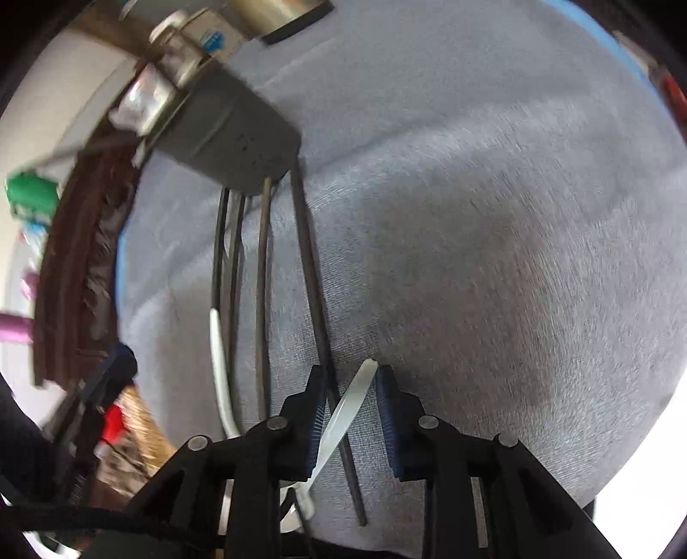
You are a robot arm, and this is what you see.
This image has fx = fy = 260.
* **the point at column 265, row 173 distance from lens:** 166 millimetres
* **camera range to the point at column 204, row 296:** 203 millimetres
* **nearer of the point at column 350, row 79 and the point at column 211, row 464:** the point at column 211, row 464
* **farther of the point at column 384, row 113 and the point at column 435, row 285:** the point at column 384, row 113
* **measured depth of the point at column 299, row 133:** 176 millimetres
